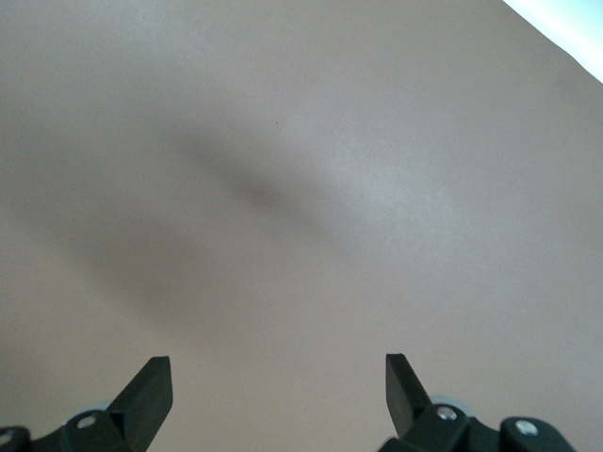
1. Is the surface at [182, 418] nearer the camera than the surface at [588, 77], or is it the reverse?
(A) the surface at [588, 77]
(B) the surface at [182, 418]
A
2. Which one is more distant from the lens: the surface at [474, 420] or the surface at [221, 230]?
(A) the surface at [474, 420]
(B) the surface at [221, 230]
B
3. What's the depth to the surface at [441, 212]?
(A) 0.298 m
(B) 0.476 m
B
